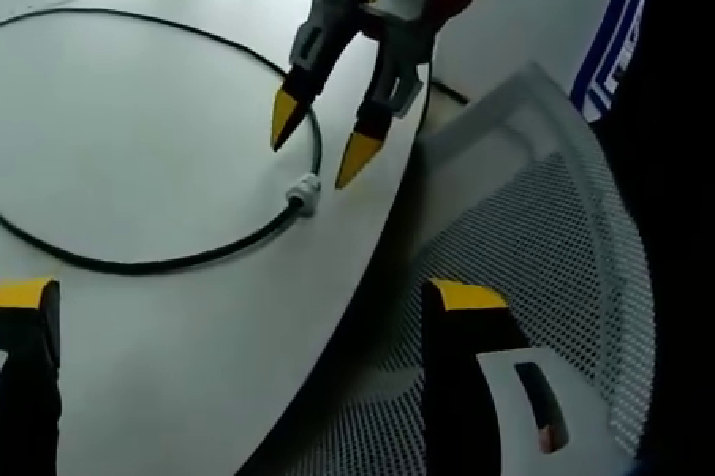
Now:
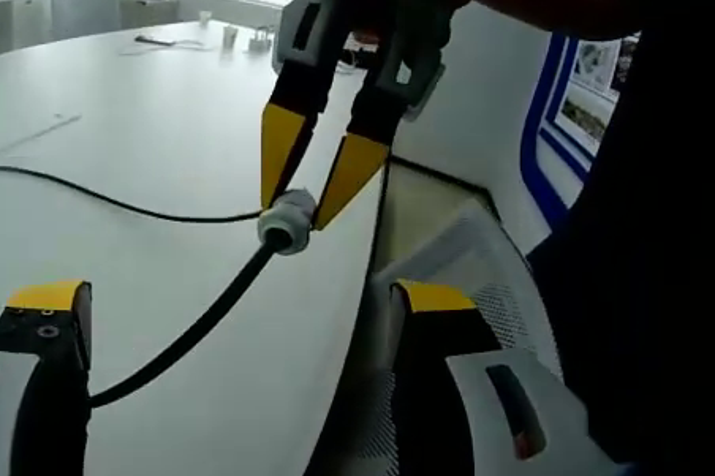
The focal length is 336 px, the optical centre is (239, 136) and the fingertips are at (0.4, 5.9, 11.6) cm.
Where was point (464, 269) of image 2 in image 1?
[522, 123]
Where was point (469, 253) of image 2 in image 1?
[526, 108]
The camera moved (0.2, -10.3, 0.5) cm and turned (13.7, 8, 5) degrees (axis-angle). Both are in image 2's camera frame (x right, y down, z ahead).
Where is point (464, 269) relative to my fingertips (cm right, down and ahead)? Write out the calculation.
Same point in image 1: (522, 123)
Lens distortion: too large to triangulate
Estimated depth ≈ 25.3 cm
Right of the camera ≈ 21.8 cm
Down from the camera ≈ 13.0 cm
From the fingertips = (right, down, depth) - fingertips = (21.8, 13.0, 25.3) - (0.4, 5.9, 11.6) = (21.4, 7.1, 13.7) cm
Would closing now pinch that exact spot? no
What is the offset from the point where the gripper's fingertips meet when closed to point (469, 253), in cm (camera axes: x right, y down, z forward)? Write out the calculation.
Same point in image 1: (526, 108)
Lens distortion: too large to triangulate
Estimated depth ≈ 25.8 cm
Right of the camera ≈ 22.5 cm
Down from the camera ≈ 11.6 cm
From the fingertips = (right, down, depth) - fingertips = (22.5, 11.6, 25.8) - (0.4, 5.9, 11.6) = (22.1, 5.7, 14.2) cm
Would closing now pinch that exact spot? no
